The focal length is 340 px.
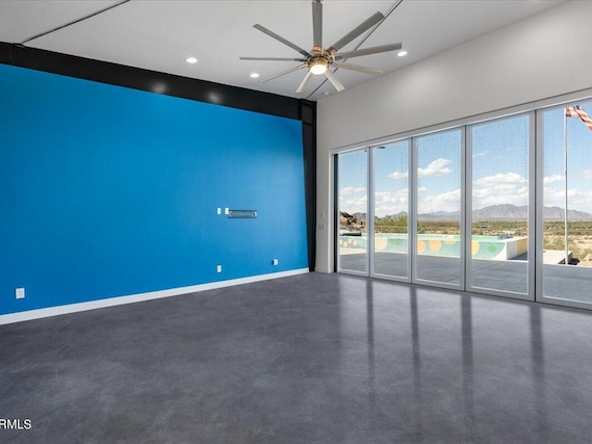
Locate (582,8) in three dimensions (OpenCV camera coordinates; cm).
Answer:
(363, -270, 441)

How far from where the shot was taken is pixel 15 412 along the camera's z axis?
2.27 m

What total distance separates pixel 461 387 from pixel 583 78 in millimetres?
4356

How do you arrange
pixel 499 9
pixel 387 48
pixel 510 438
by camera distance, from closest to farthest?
pixel 510 438, pixel 387 48, pixel 499 9

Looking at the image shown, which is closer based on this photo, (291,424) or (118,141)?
(291,424)

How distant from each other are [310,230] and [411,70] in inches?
152

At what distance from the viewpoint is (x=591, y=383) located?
2.66m

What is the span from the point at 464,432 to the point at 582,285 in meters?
4.12

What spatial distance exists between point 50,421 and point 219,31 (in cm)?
476

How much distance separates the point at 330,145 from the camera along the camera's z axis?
7.82 m

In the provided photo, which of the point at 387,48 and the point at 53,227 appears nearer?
the point at 387,48

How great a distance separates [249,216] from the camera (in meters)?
6.88

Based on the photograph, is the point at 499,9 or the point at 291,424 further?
the point at 499,9

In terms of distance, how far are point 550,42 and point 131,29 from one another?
5673 mm

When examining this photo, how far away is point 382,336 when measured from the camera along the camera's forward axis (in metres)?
3.69

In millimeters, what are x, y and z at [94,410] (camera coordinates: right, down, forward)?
(-1367, 1275, 2283)

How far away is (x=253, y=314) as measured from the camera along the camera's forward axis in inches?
181

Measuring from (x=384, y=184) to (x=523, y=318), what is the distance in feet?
11.7

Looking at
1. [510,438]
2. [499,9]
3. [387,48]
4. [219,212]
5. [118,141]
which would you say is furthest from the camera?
[219,212]

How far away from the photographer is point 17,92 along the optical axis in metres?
4.56

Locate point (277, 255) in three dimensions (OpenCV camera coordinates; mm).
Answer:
(-408, 719, 7352)

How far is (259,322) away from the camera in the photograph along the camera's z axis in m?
4.23

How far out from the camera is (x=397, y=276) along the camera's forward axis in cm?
688
